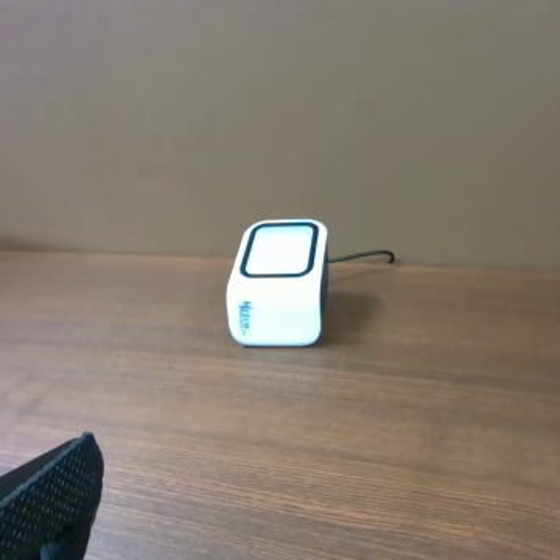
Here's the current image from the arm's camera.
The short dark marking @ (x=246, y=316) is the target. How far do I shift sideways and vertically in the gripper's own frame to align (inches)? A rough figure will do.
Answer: Left: 4in, then down: 6in
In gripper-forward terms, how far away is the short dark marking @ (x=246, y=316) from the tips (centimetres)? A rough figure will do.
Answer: 34cm
